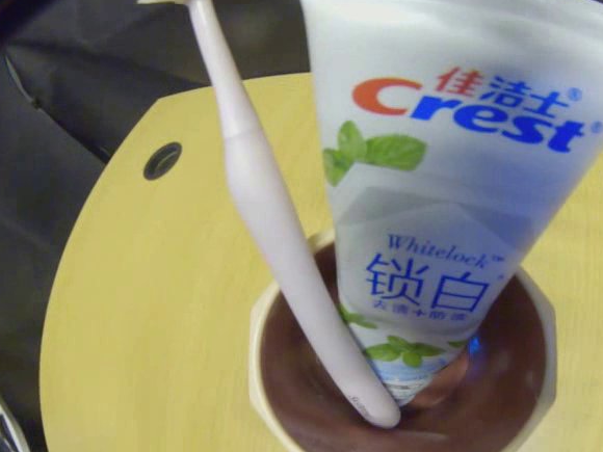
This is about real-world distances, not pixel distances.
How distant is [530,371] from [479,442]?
0.086 ft

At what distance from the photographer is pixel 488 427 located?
0.198 ft

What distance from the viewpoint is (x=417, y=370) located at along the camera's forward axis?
82 millimetres

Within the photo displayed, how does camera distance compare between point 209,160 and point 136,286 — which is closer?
point 136,286

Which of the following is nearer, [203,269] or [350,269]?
[350,269]

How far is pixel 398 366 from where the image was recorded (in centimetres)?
8.3

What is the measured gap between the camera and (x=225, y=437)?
0.582 feet

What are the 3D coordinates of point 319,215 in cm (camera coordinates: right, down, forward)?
(1.2, -0.8, 23.3)

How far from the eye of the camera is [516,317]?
0.222ft

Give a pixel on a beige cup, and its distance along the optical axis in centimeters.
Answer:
(533, 362), 5.8 centimeters

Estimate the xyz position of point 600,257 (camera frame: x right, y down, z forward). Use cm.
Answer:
(19.0, 1.4, 15.1)

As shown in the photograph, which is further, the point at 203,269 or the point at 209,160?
the point at 209,160

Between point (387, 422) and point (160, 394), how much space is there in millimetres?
203

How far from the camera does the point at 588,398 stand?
0.367 ft

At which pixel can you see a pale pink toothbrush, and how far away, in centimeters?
(254,184), 6.8 centimeters

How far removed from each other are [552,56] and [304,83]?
331mm

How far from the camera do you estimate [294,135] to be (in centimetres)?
28.4

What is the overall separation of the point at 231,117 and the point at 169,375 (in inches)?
8.74

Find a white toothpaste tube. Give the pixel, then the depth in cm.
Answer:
[452,163], 4.5 cm

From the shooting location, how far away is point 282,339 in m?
0.09
